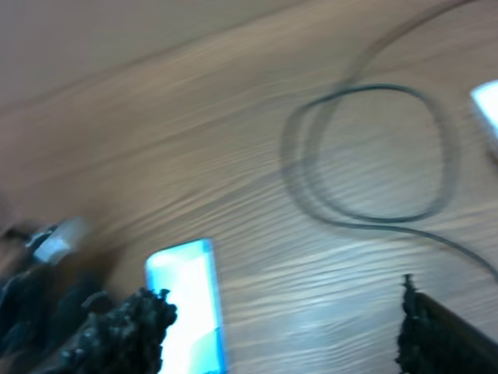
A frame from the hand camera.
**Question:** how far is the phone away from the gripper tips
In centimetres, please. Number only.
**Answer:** 32.6

